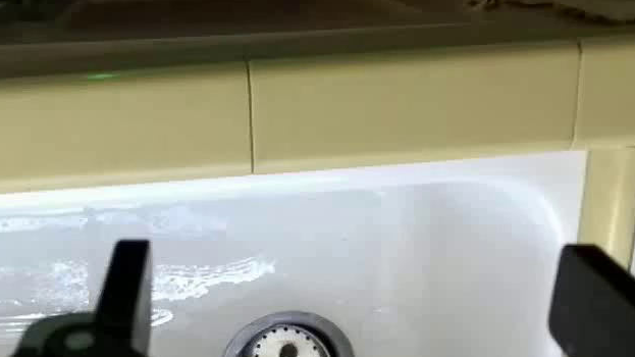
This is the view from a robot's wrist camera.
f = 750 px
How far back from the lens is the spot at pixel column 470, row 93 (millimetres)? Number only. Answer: 348
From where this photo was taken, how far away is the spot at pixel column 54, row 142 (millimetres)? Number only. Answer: 327
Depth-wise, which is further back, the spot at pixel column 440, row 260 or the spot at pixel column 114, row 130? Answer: spot at pixel column 440, row 260
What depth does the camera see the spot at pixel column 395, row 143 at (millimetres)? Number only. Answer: 351
